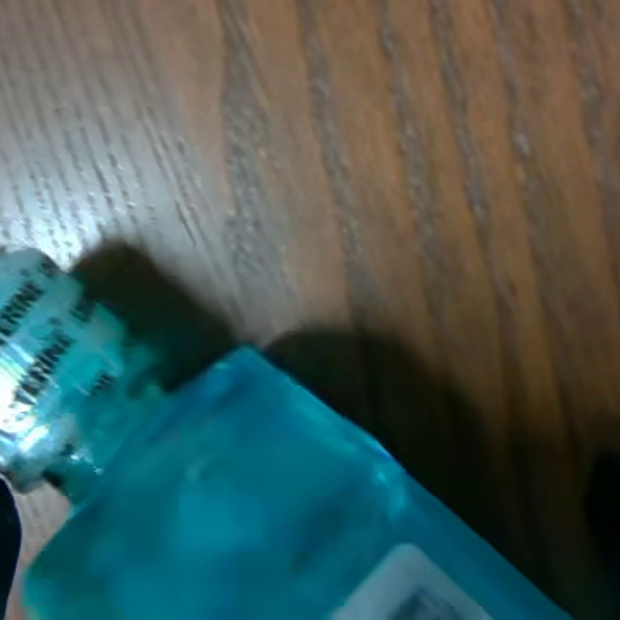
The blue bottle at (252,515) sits 1.6 cm from the gripper's fingertips.
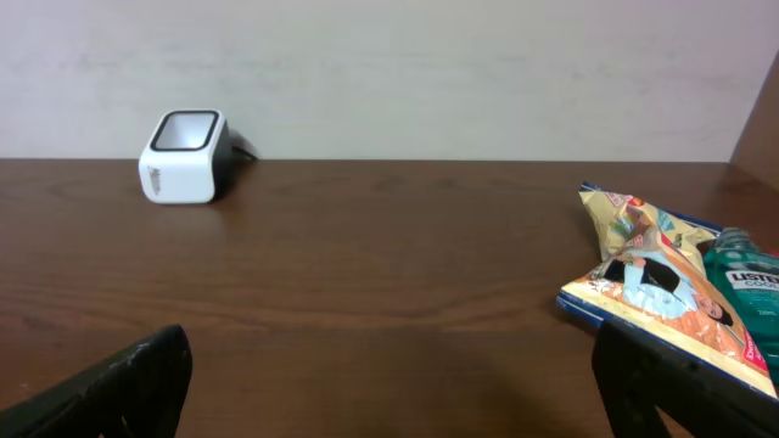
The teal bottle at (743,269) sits 40.0 cm from the gripper's fingertips.
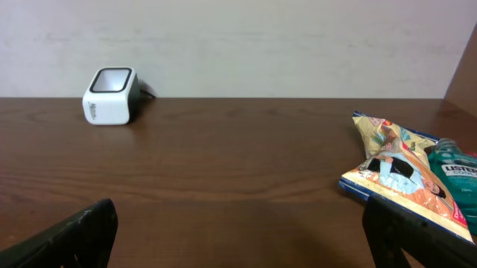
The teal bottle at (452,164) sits 39.7 cm from the gripper's fingertips.
